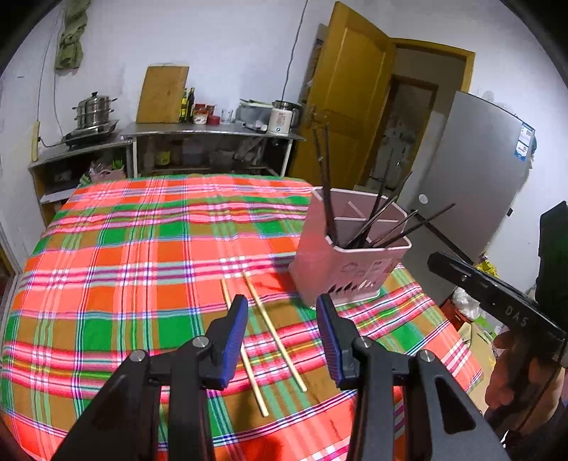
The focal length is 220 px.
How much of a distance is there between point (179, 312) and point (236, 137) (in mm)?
1523

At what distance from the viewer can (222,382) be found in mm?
62

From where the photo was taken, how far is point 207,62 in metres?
1.076

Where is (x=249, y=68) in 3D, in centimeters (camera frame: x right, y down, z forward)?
(-22.9, -131.5, 124.1)

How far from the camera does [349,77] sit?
126.1 cm

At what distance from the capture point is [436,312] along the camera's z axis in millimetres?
322

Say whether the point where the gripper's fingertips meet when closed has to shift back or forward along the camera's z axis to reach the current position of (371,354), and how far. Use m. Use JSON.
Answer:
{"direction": "back", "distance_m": 0.061}

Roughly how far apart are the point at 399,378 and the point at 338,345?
3.0 centimetres

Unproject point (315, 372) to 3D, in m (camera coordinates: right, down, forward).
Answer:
(0.040, 0.147, 0.216)

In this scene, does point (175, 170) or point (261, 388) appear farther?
point (175, 170)

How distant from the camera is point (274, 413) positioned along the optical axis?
17.1 centimetres

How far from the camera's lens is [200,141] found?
1.362 meters

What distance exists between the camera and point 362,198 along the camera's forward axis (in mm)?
312

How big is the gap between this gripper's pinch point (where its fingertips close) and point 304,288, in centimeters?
17.8

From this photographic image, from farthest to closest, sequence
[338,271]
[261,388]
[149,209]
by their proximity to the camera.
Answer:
[149,209] > [338,271] > [261,388]

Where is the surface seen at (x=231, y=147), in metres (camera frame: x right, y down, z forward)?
(-0.367, -0.725, 1.500)

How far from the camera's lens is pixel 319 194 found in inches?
11.07

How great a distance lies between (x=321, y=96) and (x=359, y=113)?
0.448 metres

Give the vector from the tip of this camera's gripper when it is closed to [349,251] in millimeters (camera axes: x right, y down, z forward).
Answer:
(77, -27, 103)

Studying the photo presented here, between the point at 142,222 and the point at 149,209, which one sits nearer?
the point at 142,222

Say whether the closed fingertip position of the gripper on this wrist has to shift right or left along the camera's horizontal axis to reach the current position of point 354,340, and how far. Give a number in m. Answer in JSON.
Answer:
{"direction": "right", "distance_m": 0.030}

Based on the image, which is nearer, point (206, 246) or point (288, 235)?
point (206, 246)

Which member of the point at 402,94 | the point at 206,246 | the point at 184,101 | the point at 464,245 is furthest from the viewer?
the point at 402,94

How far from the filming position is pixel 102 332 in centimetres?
17.8

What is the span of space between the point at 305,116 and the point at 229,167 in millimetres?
662

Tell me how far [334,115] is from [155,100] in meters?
1.316

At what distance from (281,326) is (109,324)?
0.219 metres
